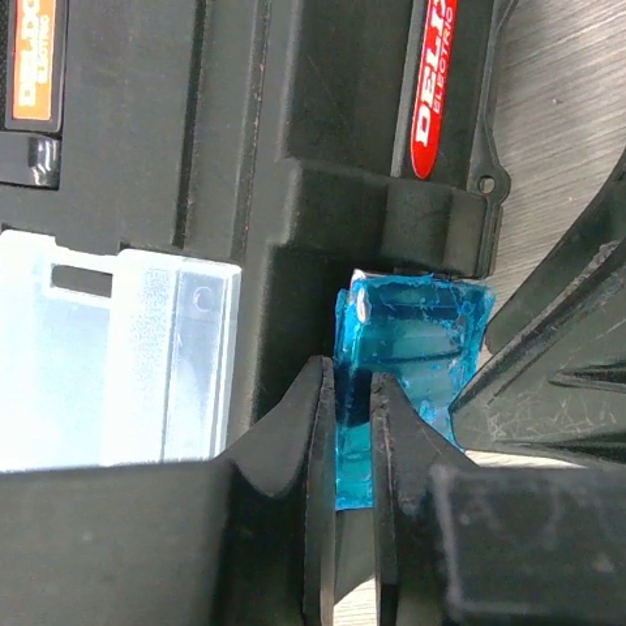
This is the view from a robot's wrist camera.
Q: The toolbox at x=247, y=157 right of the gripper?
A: no
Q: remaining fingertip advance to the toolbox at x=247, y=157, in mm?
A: 31 millimetres
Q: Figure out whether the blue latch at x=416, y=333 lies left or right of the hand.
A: right
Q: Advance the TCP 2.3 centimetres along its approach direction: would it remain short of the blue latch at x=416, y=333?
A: no
